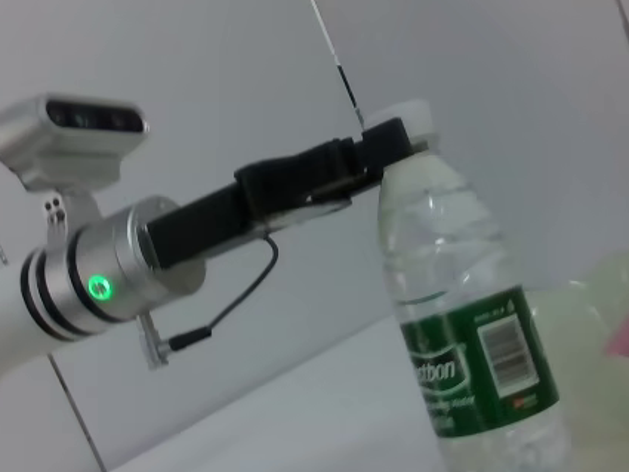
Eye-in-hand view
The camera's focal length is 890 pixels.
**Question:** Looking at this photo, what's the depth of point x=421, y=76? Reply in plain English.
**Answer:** Point x=421, y=76 lies at roughly 86.3 cm from the camera.

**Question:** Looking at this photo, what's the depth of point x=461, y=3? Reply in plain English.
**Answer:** Point x=461, y=3 lies at roughly 77.0 cm from the camera.

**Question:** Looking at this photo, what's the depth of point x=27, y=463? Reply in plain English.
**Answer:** Point x=27, y=463 lies at roughly 85.4 cm from the camera.

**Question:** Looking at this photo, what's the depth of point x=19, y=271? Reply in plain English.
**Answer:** Point x=19, y=271 lies at roughly 50.0 cm from the camera.

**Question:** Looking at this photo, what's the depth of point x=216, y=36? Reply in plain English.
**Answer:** Point x=216, y=36 lies at roughly 92.3 cm from the camera.

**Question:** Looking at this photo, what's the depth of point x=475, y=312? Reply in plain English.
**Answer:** Point x=475, y=312 lies at roughly 38.2 cm from the camera.

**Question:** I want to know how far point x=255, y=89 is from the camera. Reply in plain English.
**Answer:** From the viewpoint of this photo, point x=255, y=89 is 94.1 cm away.

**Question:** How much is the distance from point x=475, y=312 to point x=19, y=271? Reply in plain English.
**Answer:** The actual distance between point x=475, y=312 and point x=19, y=271 is close to 25.9 cm.

